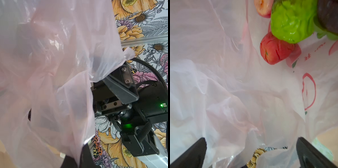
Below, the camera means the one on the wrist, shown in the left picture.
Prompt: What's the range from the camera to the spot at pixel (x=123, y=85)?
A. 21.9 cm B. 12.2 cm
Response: B. 12.2 cm

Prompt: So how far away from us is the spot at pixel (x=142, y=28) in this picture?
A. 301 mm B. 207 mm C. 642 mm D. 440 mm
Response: C. 642 mm

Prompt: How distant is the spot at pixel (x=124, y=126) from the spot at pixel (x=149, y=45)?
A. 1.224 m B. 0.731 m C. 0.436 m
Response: B. 0.731 m

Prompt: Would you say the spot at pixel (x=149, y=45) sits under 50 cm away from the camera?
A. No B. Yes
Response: A. No

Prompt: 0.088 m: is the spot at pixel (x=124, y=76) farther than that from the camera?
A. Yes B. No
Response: A. Yes

